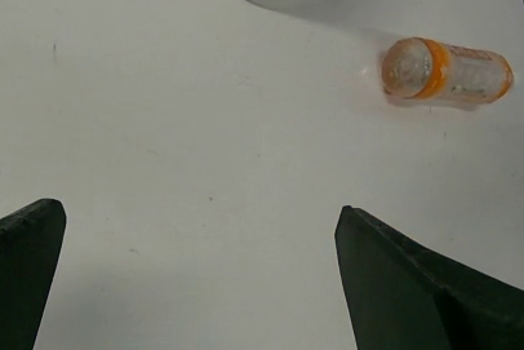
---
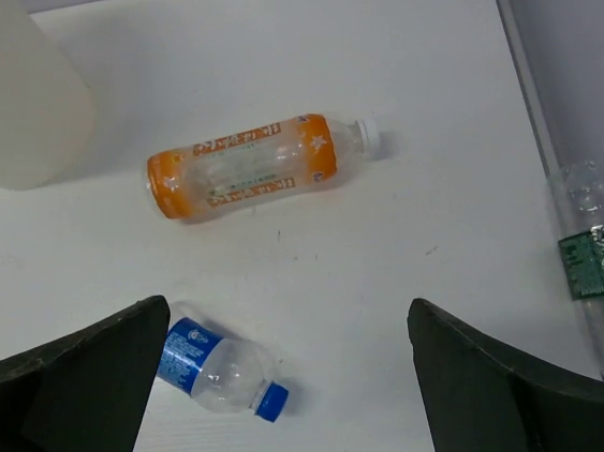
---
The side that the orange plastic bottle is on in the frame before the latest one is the right.
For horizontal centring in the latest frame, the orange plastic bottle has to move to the right.
